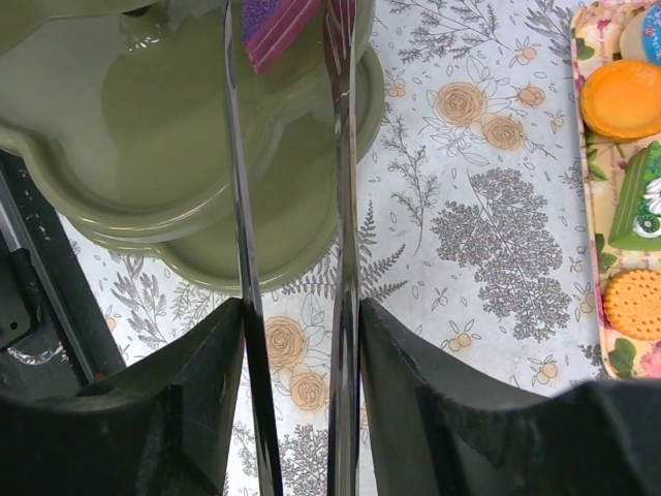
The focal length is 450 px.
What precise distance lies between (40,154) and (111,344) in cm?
17.4

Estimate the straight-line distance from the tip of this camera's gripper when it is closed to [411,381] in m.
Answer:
0.07

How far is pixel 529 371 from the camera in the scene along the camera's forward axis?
32.1 centimetres

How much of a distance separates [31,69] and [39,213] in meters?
0.17

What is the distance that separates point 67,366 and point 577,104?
0.44 meters

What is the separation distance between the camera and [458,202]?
0.35 metres

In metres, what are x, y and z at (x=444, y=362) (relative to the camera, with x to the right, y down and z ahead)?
(0.023, 0.023, 0.092)

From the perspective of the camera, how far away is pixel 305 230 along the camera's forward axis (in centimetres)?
34.3

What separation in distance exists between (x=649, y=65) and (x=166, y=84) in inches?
13.19

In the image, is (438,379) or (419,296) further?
(419,296)

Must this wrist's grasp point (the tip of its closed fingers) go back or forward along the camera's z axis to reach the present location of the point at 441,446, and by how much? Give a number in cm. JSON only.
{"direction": "back", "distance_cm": 9.1}

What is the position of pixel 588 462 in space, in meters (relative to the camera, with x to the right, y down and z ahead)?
(0.019, 0.016, 0.034)

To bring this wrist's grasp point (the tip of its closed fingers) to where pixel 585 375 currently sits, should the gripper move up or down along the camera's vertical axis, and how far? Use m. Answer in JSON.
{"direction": "down", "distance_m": 0.069}

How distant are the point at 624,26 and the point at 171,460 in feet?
1.46

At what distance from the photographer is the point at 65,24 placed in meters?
0.25

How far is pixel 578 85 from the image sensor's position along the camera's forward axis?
13.82 inches

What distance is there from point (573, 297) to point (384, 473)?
11.16 inches

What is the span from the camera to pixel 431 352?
0.10m

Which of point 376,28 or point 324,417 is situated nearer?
point 324,417

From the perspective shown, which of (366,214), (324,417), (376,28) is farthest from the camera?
(376,28)

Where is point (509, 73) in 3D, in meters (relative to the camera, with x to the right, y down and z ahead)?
(0.144, -0.141, 0.371)

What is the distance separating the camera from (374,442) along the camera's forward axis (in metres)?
0.11

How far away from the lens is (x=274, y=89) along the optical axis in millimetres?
180

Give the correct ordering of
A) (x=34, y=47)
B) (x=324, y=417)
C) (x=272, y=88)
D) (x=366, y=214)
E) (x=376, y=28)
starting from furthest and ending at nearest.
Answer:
(x=376, y=28)
(x=366, y=214)
(x=324, y=417)
(x=34, y=47)
(x=272, y=88)

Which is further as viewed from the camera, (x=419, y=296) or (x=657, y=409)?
(x=419, y=296)

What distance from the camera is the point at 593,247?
0.32 meters

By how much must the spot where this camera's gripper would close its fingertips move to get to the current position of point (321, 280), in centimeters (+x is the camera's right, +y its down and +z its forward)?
(0.3, 0.5, 19.4)
